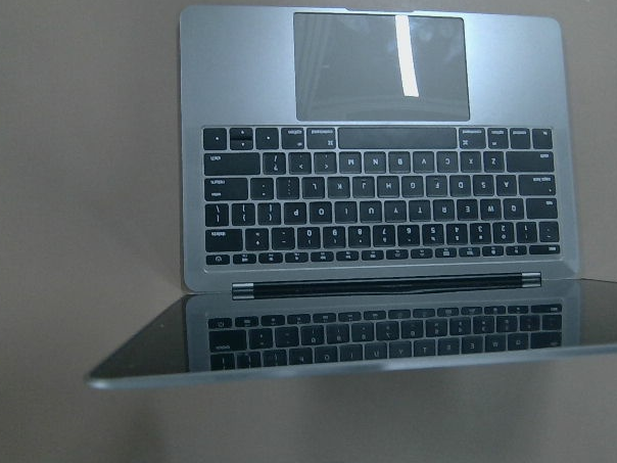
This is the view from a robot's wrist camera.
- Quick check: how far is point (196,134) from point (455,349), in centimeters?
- 25.7 cm.
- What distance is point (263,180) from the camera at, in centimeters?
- 34.9 cm.
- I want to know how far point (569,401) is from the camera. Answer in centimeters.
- 37.0 cm.
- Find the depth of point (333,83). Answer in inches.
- 14.2 in.
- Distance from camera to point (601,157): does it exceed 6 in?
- Yes.
